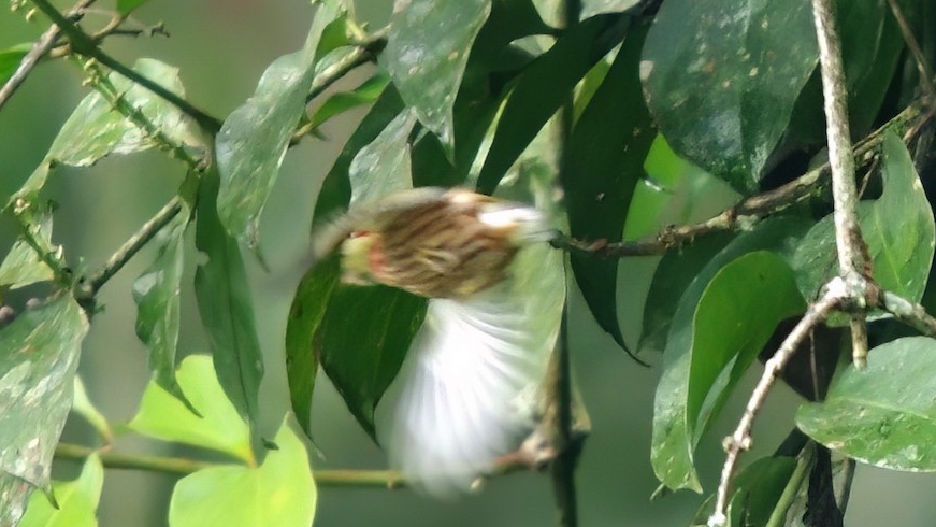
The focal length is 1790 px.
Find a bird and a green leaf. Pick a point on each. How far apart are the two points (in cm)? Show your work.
Bird: pixel (459, 324), depth ≈ 61.4 cm
Green leaf: pixel (606, 175), depth ≈ 58.9 cm
Offset across the image ≈ 6.8 cm
Depth offset = 61.4 - 58.9 = 2.5 cm
Distance = sqrt(offset across the image^2 + depth offset^2) = sqrt(6.8^2 + 2.5^2) = 7.2 cm
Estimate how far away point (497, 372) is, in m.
0.60
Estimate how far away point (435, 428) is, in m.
0.59
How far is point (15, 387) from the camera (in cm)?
57.0
